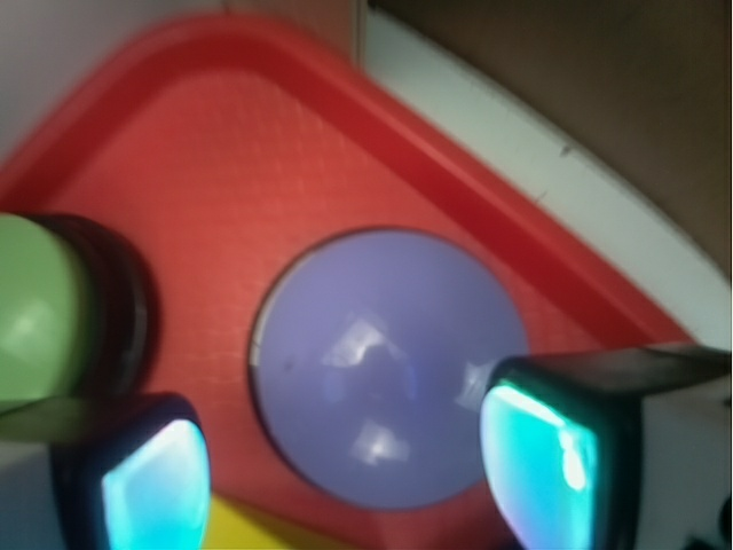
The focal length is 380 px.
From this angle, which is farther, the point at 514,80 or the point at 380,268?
the point at 514,80

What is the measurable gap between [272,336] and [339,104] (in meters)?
0.093

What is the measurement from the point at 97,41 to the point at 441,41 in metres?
0.152

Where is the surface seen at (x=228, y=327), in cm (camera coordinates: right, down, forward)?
(-4.3, 1.7, 13.5)

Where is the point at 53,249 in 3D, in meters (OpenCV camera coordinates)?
(-0.090, -0.010, 0.110)

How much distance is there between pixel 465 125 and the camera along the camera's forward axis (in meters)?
0.153

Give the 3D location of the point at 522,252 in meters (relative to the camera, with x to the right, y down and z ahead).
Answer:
(0.061, -0.010, 0.130)

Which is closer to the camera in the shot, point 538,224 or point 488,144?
point 538,224

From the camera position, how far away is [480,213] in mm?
131

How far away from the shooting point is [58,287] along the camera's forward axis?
0.107 metres

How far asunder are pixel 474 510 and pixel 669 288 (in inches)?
4.43

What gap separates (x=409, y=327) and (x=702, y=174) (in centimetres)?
12.2

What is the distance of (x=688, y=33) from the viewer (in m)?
0.091

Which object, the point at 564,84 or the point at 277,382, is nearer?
the point at 277,382

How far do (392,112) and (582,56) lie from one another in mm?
68

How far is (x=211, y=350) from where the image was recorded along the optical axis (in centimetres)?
13.4

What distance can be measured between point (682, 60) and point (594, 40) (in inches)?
1.09

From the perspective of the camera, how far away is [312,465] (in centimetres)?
9.2

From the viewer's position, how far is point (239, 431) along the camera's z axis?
5.03 inches

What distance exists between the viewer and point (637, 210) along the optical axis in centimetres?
14.4

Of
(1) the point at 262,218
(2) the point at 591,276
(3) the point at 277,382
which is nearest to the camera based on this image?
(3) the point at 277,382

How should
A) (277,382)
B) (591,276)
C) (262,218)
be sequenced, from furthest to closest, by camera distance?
(262,218), (591,276), (277,382)

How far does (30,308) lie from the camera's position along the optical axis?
10.5 cm
